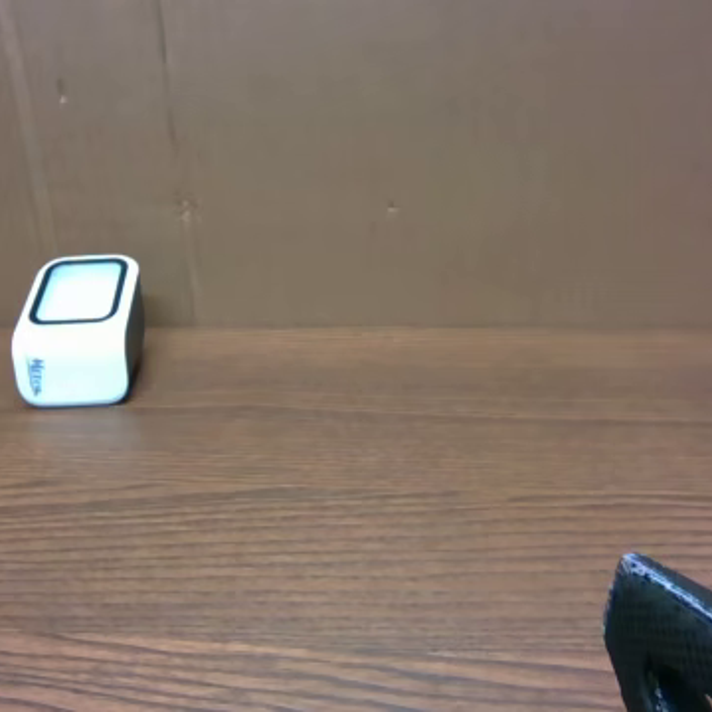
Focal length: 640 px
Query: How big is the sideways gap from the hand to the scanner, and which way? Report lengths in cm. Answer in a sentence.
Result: My estimate is 16.7 centimetres to the left.
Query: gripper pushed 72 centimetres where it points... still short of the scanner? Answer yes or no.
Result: no
